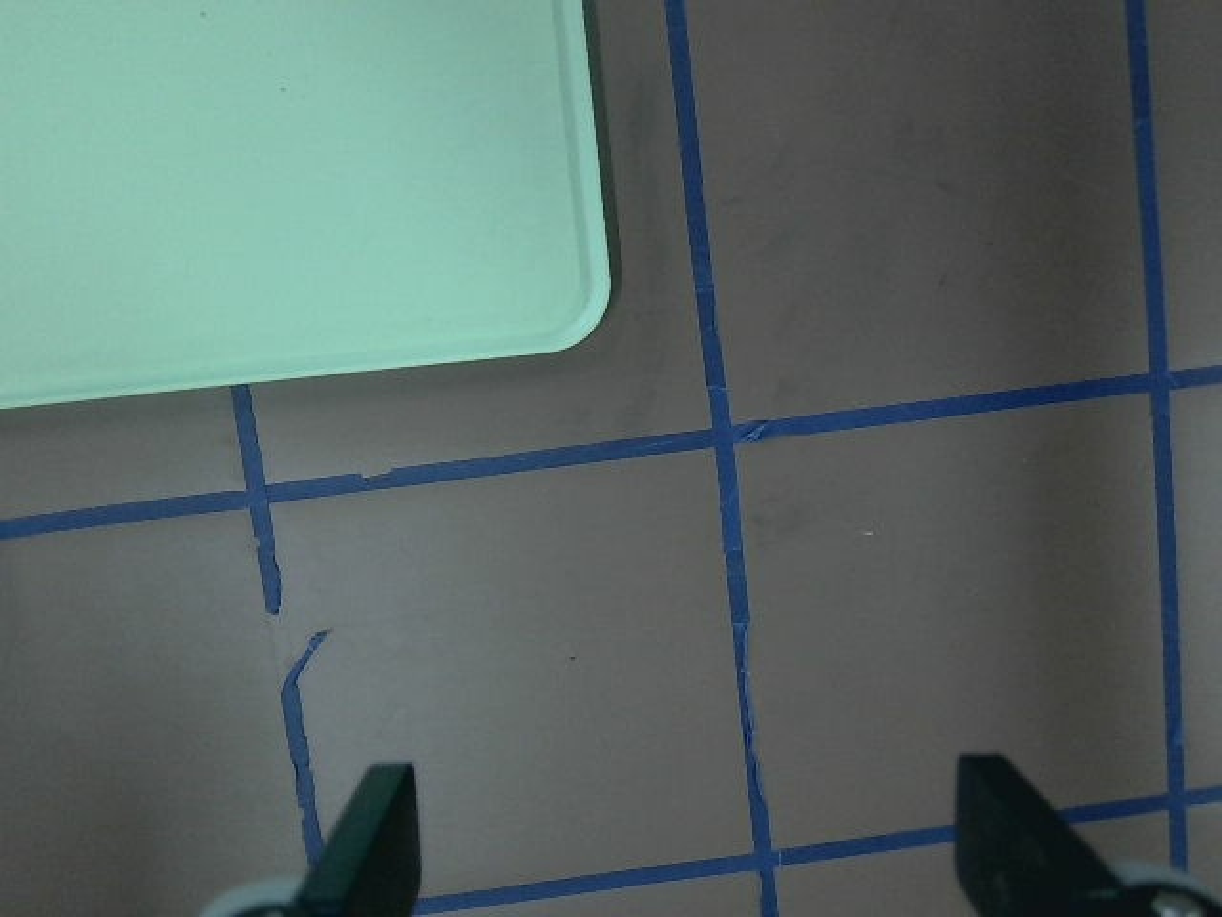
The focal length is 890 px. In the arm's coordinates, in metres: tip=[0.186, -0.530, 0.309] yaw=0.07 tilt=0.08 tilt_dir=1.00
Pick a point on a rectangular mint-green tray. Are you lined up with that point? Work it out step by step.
Rectangular mint-green tray: pixel (256, 190)
Where the gripper would land: (616, 544)
Error right in the picture: about -0.175 m
Error up in the picture: about 0.184 m
Picture right, in the arm's axes = (cos(yaw), sin(yaw)) = (cos(0.07), sin(0.07)) = (0.998, 0.070)
Picture up, in the arm's axes = (-sin(yaw), cos(yaw)) = (-0.070, 0.998)
Move = error right * picture right + error up * picture up = -0.175 * (0.998, 0.070) + 0.184 * (-0.070, 0.998) = (-0.188, 0.171) m
New position = tip + move = (0.186, -0.530) + (-0.188, 0.171) = (-0.002, -0.359) m
Distance to move = sqrt((-0.188)^2 + 0.171^2) = 0.254 m
Lined up (within 0.02 m)? 0.254 >= 0.02, so no
